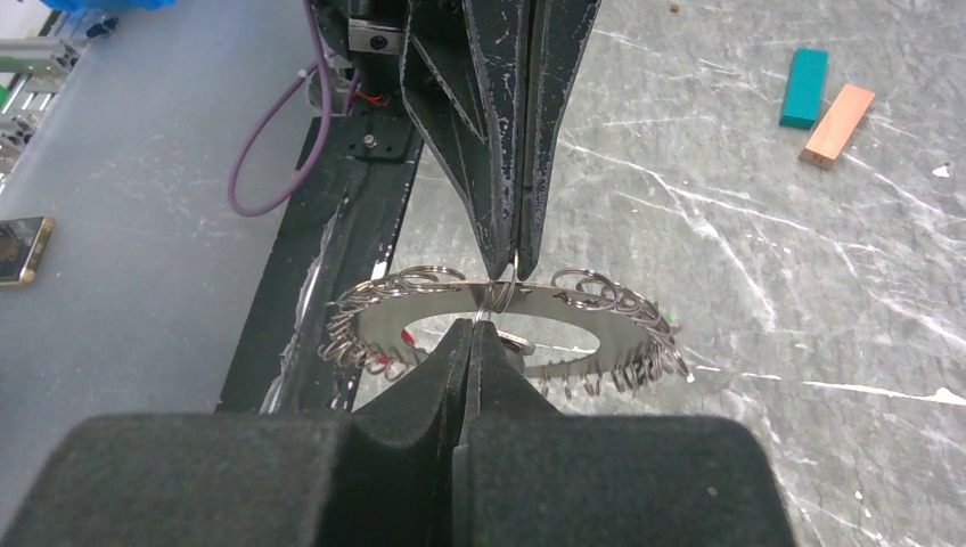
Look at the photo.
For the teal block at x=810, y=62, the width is 0.029 m.
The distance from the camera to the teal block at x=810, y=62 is 0.427 m.
